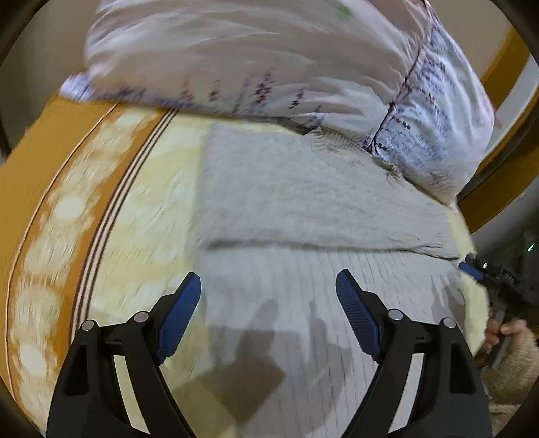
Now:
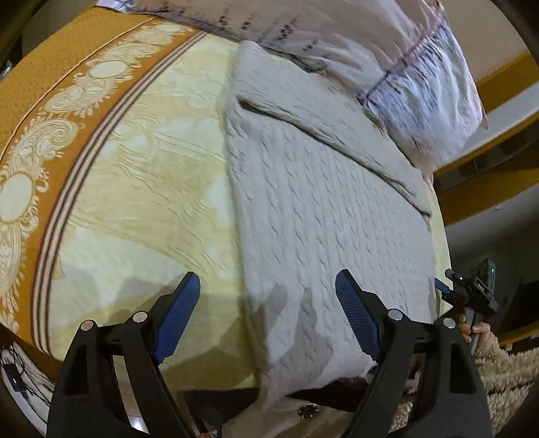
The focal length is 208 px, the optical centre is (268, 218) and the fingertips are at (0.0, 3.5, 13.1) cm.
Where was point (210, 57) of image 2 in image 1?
[176, 159]
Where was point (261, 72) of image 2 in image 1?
[236, 176]
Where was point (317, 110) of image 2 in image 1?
[314, 206]
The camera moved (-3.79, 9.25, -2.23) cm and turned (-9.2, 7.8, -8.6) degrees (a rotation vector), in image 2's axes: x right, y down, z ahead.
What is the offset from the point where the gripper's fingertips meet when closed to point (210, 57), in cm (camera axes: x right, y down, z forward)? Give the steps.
Same point in image 1: (176, 159)
Lens distortion: too large to triangulate
Estimated depth ≈ 19.3 cm
Right of the camera ≈ -7.2 cm
Down from the camera ≈ -20.1 cm
Offset = (right, down, depth) − fingertips = (-7.2, -20.1, 19.3) − (0.0, 3.5, 13.1) = (-7.2, -23.6, 6.2) cm
If I closed now, would that point be between the fingertips? no
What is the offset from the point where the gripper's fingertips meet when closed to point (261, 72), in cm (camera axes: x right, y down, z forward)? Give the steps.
Same point in image 1: (236, 176)
Lens distortion: too large to triangulate
Estimated depth ≈ 21.3 cm
Right of the camera ≈ -0.9 cm
Down from the camera ≈ -18.2 cm
Offset = (right, down, depth) − fingertips = (-0.9, -18.2, 21.3) − (0.0, 3.5, 13.1) = (-0.9, -21.7, 8.2) cm
If I closed now, would that point be between the fingertips? no
